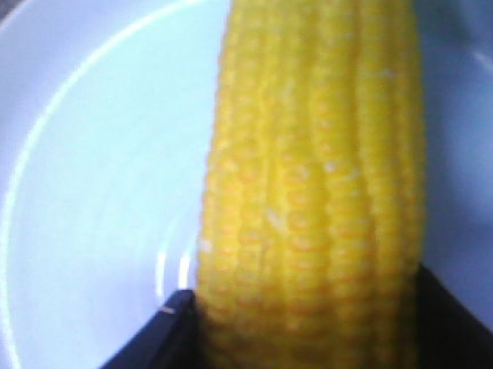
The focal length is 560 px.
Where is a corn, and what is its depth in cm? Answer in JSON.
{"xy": [313, 209], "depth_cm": 9.7}
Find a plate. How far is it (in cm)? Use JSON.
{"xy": [73, 134], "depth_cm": 15.6}
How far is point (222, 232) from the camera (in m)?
0.102
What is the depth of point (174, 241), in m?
0.151
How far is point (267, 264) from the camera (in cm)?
9.8
